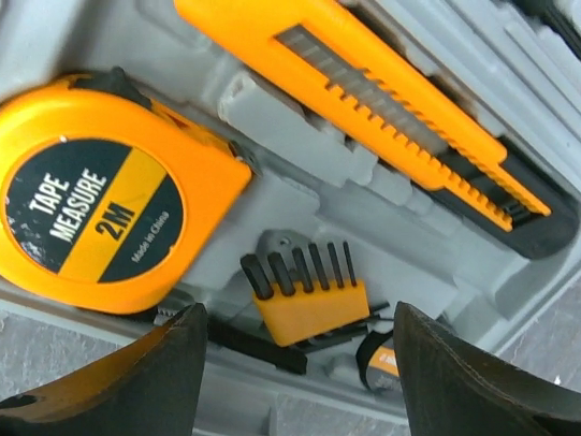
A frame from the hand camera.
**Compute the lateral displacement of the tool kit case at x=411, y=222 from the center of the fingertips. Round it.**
4 centimetres to the right

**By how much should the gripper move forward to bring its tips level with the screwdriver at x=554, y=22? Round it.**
~5 centimetres

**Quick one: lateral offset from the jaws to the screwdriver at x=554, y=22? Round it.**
7 centimetres to the right

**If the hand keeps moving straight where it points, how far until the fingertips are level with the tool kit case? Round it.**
~3 centimetres

